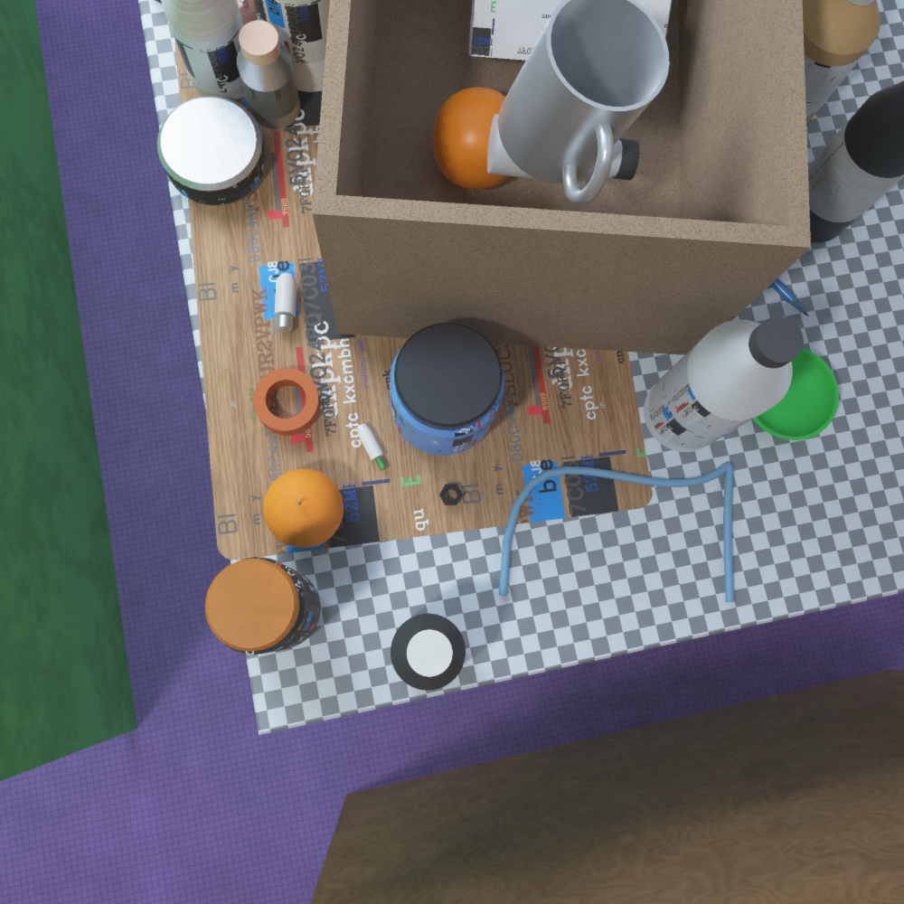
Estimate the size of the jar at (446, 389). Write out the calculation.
Physical size: about 8.2 cm
Edges: (390, 389), (503, 389)
Size in the image = 503 - 390 = 113 px
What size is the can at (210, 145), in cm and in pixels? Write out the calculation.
Physical size: about 8.9 cm
Edges: (188, 100), (237, 199)
Size in the image = sqrt((237 - 188)^2 + (199 - 100)^2) = 110 px
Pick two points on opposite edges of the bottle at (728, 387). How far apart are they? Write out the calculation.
Physical size: about 6.5 cm
Edges: (700, 340), (749, 420)
Size in the image = sqrt((749 - 700)^2 + (420 - 340)^2) = 94 px
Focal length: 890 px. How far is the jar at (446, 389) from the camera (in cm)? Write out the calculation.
Distance = focal length * physical size / size in the image = 890 * 8.2 / 113 = 64.6 cm
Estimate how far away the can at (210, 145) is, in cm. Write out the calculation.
Distance = focal length * physical size / size in the image = 890 * 8.9 / 110 = 72.0 cm
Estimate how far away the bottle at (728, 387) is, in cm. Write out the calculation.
Distance = focal length * physical size / size in the image = 890 * 6.5 / 94 = 61.5 cm
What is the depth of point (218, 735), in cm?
137.9
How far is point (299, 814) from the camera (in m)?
1.363
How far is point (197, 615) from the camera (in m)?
1.412
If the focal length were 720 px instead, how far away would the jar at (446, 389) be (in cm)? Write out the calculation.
Distance = focal length * physical size / size in the image = 720 * 8.2 / 113 = 52.2 cm
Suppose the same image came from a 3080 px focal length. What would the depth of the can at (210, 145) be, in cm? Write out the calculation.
Distance = focal length * physical size / size in the image = 3080 * 8.9 / 110 = 249.2 cm
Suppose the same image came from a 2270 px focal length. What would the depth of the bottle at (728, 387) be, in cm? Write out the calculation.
Distance = focal length * physical size / size in the image = 2270 * 6.5 / 94 = 157.0 cm
